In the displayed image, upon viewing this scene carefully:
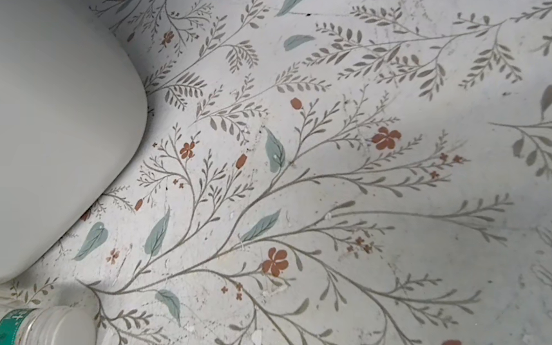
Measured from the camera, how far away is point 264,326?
0.237 meters

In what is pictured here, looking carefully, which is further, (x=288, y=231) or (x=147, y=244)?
(x=147, y=244)

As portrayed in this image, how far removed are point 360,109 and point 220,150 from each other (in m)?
0.096

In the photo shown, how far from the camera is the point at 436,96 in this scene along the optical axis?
24.5 cm

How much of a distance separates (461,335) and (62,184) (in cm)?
24.4

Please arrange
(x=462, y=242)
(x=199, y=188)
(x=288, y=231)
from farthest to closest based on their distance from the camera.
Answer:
1. (x=199, y=188)
2. (x=288, y=231)
3. (x=462, y=242)

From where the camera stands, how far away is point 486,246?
208 millimetres

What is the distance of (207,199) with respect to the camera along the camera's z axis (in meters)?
0.283

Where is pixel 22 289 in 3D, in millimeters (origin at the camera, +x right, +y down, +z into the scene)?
(-196, 84, 324)

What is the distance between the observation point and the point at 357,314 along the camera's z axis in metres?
0.221

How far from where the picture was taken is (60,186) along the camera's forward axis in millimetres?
279

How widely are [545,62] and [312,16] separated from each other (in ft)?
0.472

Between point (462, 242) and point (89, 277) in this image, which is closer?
point (462, 242)

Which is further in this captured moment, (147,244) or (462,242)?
(147,244)

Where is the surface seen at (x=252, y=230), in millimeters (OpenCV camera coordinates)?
(-16, 32, 261)

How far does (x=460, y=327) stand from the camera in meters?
0.201

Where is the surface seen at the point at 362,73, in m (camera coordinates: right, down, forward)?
(0.052, -0.058, 0.270)

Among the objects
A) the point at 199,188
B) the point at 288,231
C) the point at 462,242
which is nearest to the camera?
the point at 462,242

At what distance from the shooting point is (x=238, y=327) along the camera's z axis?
0.797ft

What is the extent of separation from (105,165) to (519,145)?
0.248m

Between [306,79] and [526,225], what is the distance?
0.147 m

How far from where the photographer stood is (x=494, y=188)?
21.6cm

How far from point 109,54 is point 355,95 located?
17.1 cm
